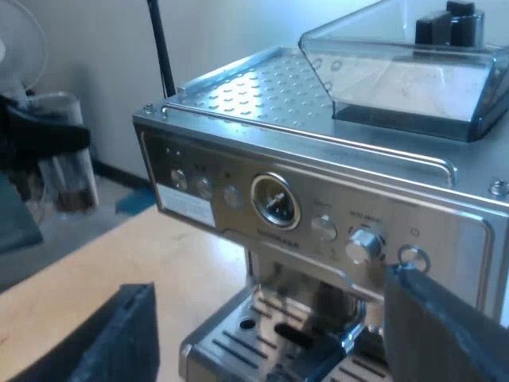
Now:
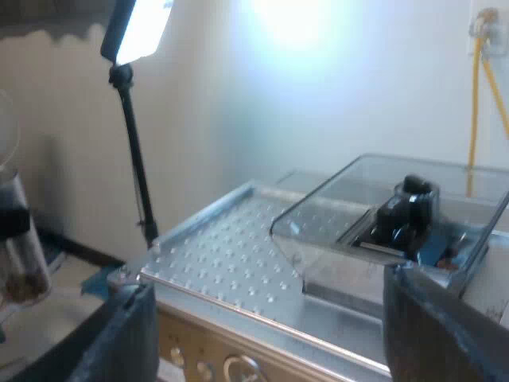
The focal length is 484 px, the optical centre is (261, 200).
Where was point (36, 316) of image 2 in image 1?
[73, 233]
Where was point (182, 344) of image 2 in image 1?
[209, 172]
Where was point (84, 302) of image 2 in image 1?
[118, 219]
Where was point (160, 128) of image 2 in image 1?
[188, 39]
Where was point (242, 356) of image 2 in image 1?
[269, 173]
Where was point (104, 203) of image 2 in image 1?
hidden
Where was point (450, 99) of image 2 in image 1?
out of view
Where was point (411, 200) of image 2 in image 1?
[453, 20]
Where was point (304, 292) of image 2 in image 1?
[334, 118]
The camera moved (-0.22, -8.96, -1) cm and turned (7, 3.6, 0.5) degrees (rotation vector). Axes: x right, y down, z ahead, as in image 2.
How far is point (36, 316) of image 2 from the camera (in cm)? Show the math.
Same point in image 1: (73, 233)
Lens distortion: small
Corrected for the turn = (73, 233) rotated by (-7, -3.6, -0.5) degrees = (34, 297)
Disparity in y = 297 − 316 = -19 px
Pixels from centre = 297 − 200 = 97 px
Depth = (focal length × move down − pixels from centre × move ahead) / disparity = (484 × (-8.96) − 97 × (-1)) / (-19) = (-4336.64 − (-97)) / (-19) = -4239.64 / (-19) = 223.1 cm
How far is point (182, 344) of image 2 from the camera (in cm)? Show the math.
Same point in image 1: (209, 172)
Lens distortion: small
Corrected for the turn = (209, 172) rotated by (-7, -3.6, -0.5) degrees = (178, 232)
Disparity in y = 232 − 344 = -112 px
Pixels from centre = 232 − 200 = 32 px
Depth = (focal length × move down − pixels from centre × move ahead) / disparity = (484 × (-8.96) − 32 × (-1)) / (-112) = (-4336.64 − (-32)) / (-112) = -4304.64 / (-112) = 38.4 cm
